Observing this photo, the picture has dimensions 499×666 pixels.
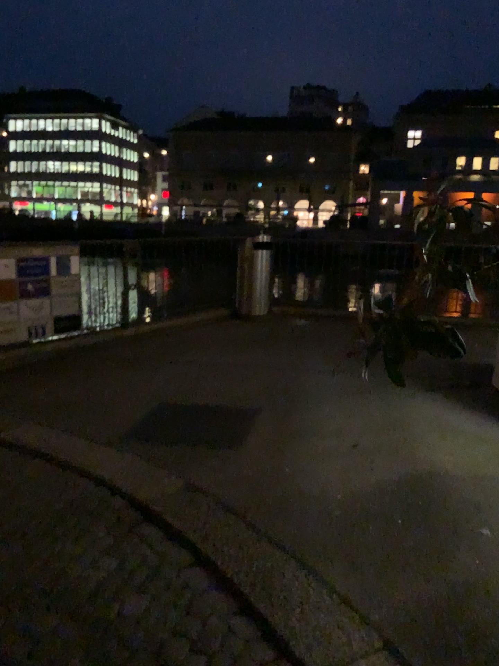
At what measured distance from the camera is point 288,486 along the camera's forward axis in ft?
9.78

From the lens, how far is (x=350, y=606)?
204cm

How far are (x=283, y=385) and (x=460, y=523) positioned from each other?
7.79 ft

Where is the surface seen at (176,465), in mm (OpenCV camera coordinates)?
(-421, 821, 3244)

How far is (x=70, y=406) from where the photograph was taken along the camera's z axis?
13.9 ft

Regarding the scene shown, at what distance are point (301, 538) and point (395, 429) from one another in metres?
1.50

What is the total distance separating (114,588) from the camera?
7.08 ft

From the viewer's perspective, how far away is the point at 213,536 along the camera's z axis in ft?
8.29

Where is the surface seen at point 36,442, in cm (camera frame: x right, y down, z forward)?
(-138, 76, 359)

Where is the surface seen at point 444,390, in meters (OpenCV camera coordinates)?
(1.60, 0.53, 4.53)

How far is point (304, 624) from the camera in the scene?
6.41 feet

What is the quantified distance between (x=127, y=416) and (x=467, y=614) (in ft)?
8.78

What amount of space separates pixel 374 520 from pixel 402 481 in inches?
18.4

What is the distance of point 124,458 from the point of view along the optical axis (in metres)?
3.36

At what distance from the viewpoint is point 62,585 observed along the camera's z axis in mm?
2160

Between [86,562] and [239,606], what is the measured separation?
27.6 inches

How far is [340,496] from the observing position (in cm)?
286
